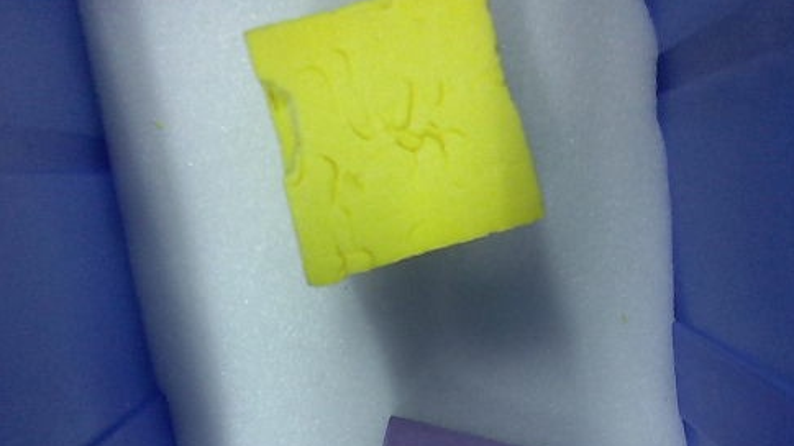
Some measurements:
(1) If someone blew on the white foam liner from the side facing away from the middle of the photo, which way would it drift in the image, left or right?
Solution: right
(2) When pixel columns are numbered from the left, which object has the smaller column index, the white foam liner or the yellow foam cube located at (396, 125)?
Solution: the white foam liner
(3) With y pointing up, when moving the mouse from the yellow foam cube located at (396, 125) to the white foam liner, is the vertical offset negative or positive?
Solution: negative
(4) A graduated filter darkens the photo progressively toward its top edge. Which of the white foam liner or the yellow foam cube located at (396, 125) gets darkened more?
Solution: the yellow foam cube
